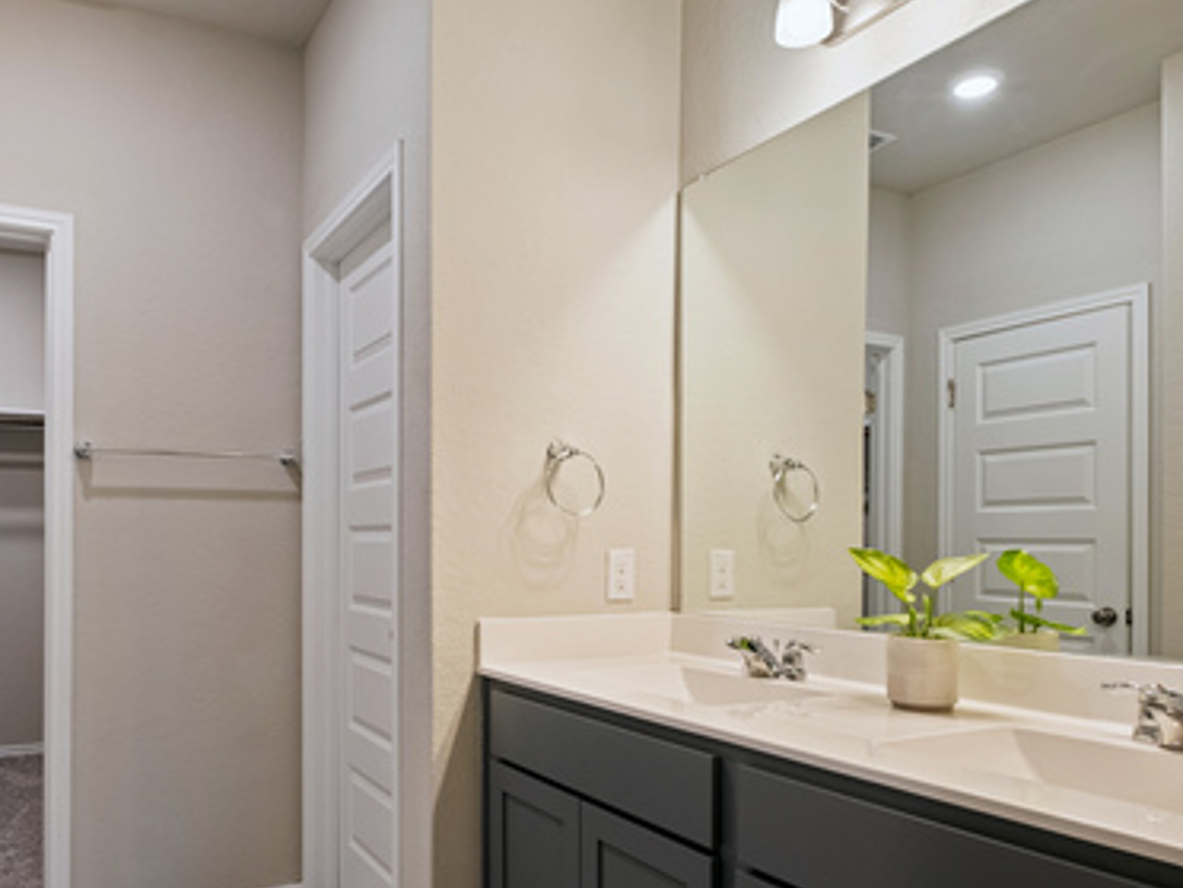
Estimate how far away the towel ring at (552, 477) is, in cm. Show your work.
Edge pixels: (571, 444), (571, 517)
True size: about 16.8 cm
Size in pixels = 517 - 444 = 73 px
Focal length: about 850 px
Distance from the camera = focal length * true size / size in pixels = 850 * 16.8 / 73 = 195.6 cm
